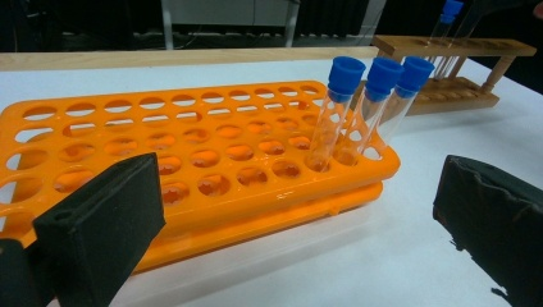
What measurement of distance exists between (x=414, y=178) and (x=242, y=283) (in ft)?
0.61

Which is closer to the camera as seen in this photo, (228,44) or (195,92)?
(195,92)

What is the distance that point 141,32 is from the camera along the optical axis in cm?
195.0

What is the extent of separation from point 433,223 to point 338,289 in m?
0.11

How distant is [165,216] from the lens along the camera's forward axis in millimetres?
135

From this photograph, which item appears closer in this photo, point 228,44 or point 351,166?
point 351,166

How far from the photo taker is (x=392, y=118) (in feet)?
0.57

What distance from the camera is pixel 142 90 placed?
0.30m

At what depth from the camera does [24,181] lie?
0.14 metres

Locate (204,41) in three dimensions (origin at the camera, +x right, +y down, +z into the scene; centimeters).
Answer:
(-48.0, -80.3, 197.7)

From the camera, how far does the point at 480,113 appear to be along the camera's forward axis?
0.38 metres

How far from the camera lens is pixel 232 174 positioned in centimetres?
16.1

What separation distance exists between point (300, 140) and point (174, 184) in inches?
3.63

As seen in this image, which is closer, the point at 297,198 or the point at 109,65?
the point at 297,198

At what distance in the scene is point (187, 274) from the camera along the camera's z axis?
0.16m

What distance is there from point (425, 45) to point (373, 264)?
242mm

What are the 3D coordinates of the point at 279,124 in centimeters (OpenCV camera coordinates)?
(0.6, -2.2, 21.0)

